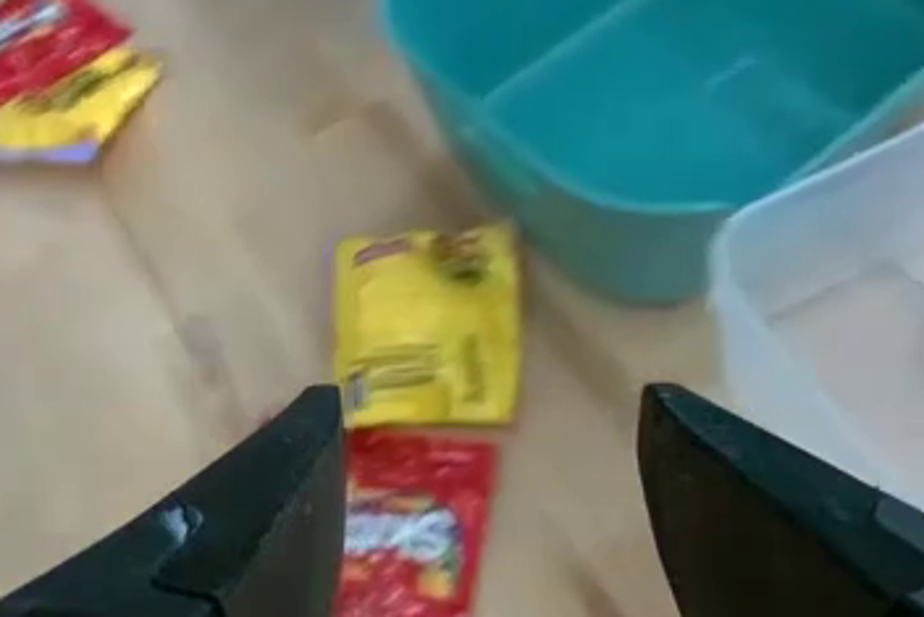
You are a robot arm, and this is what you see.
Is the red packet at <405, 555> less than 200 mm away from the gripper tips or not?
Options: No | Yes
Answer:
Yes
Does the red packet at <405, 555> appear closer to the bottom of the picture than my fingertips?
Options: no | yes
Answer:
yes
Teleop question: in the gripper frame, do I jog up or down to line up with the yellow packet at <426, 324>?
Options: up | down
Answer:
down
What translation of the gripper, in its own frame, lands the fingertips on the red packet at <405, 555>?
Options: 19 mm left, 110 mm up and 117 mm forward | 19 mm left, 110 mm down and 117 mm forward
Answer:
19 mm left, 110 mm down and 117 mm forward
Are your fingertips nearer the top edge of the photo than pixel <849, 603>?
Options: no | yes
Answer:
yes
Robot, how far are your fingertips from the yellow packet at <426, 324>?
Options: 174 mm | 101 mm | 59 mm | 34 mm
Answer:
174 mm
